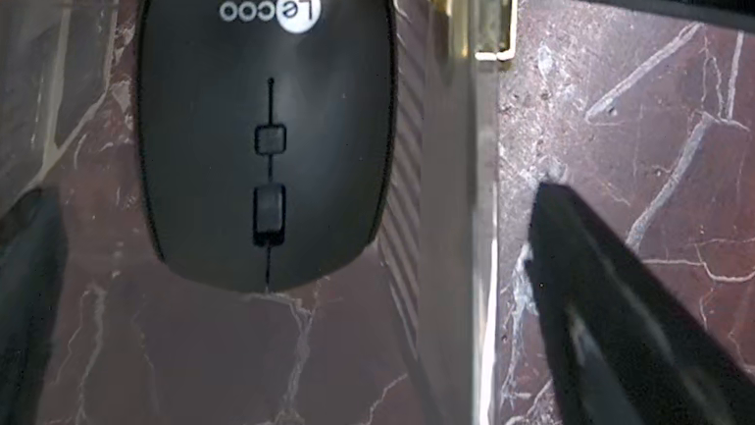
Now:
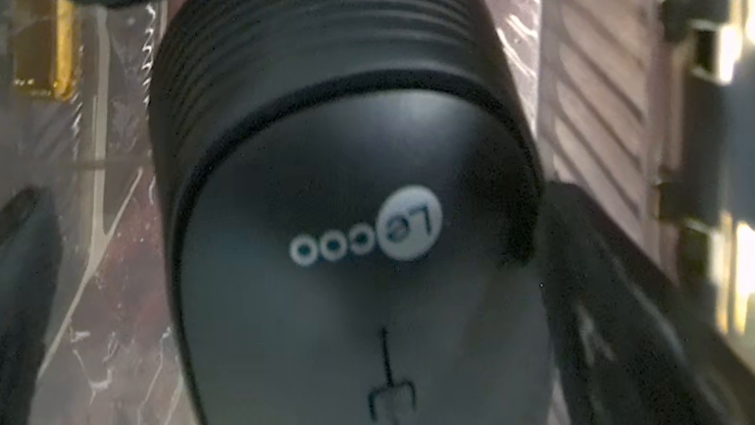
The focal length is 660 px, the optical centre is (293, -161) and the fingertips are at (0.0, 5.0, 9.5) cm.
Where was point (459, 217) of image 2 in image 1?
[329, 10]
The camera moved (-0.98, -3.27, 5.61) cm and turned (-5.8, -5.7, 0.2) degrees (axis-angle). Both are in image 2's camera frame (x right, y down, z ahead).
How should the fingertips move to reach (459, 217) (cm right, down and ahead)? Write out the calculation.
Match in image 1: (329, 10)
Lens distortion: small
Without the rotation = (329, 10) rotated by (5.8, 5.7, -0.2) degrees = (395, -59)
Disparity in y = -59 - 217 = -276 px
Pixels from centre = -59 - (-161) = 102 px
Depth = (focal length * move down - pixels from centre * move ahead) / disparity = (660 * (-3.27) - 102 * 5.61) / (-276) = (-2158.2 - 572.22) / (-276) = -2730.42 / (-276) = 9.9 cm
Right of the camera ≈ 2.5 cm
Down from the camera ≈ 5.3 cm
From the fingertips = (right, down, depth) - fingertips = (2.5, 5.3, 9.9) - (0.0, 5.0, 9.5) = (2.5, 0.3, 0.4) cm
Is that point where the fingertips would close? maybe
